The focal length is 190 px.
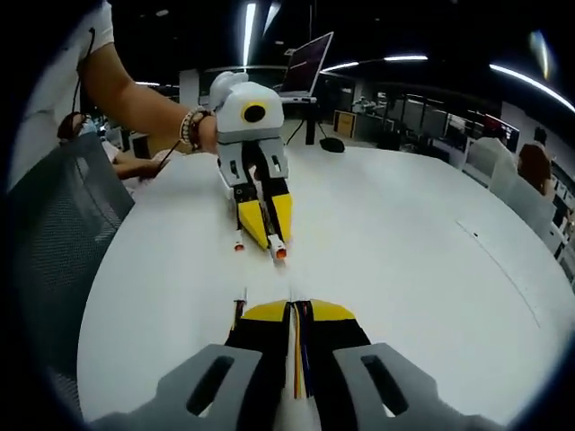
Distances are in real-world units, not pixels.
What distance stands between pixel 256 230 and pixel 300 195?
139mm

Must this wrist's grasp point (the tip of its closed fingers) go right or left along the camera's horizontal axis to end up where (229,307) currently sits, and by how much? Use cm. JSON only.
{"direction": "left", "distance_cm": 6.4}

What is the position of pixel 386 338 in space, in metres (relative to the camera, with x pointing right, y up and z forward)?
(0.075, -0.097, 0.118)

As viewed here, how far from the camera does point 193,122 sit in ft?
0.714

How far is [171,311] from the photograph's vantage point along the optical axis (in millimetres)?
126

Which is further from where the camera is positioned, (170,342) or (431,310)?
(431,310)

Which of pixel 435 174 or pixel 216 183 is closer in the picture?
pixel 216 183

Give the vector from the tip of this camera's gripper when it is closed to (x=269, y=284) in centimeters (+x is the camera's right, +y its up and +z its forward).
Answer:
(-3.2, -0.3, 3.5)

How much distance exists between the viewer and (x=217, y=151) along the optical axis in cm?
20.3

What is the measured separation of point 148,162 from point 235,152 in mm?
737

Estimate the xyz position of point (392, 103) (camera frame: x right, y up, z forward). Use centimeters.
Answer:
(264.2, 309.7, 392.6)

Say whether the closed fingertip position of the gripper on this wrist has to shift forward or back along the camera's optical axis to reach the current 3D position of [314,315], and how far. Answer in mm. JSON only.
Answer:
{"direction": "back", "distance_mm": 40}

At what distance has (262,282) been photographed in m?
0.164

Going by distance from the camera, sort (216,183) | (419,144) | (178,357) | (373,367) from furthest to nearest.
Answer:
1. (419,144)
2. (216,183)
3. (178,357)
4. (373,367)

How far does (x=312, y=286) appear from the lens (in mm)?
163

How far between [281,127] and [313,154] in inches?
11.86

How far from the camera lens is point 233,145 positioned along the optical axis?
0.682 feet

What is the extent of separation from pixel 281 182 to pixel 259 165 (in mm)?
49

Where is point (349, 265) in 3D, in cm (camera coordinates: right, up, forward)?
(5.8, -4.7, 18.5)

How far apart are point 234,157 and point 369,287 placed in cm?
19.9

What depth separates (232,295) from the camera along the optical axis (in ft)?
0.490

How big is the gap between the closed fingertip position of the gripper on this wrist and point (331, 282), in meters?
0.047

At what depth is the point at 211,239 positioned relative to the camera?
0.206 m

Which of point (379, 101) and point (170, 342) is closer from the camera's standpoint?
point (170, 342)

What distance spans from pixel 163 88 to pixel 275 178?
6398 millimetres

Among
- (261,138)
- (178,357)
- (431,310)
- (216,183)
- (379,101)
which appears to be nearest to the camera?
(178,357)

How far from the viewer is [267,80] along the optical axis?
4458 millimetres
